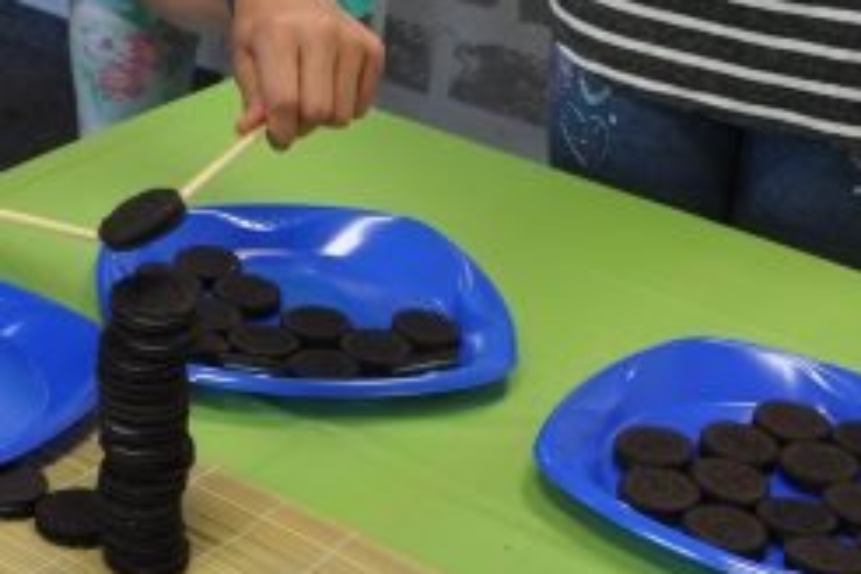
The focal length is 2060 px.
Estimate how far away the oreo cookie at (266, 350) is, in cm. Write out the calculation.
Endpoints: (229, 338), (298, 347)
Actual size ≈ 4.6 cm
Size in the image = √((298 − 229)² + (347 − 338)²) = 70 px
Distance = focal length × actual size ÷ size in the image = 2060 × 4.6 ÷ 70 = 135.4 cm
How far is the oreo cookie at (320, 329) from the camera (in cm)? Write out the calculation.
Endpoints: (282, 323), (350, 324)
Actual size ≈ 4.7 cm
Size in the image = √((350 − 282)² + (324 − 323)²) = 68 px
Distance = focal length × actual size ÷ size in the image = 2060 × 4.7 ÷ 68 = 142.4 cm
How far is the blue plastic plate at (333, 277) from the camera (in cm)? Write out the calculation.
Endpoints: (96, 301), (506, 301)
Actual size ≈ 30.5 cm
Size in the image = 506 − 96 = 410 px
Distance = focal length × actual size ÷ size in the image = 2060 × 30.5 ÷ 410 = 153.2 cm
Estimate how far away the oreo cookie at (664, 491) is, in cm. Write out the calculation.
Endpoints: (619, 482), (700, 500)
Actual size ≈ 5.0 cm
Size in the image = √((700 − 619)² + (500 − 482)²) = 83 px
Distance = focal length × actual size ÷ size in the image = 2060 × 5.0 ÷ 83 = 124.1 cm
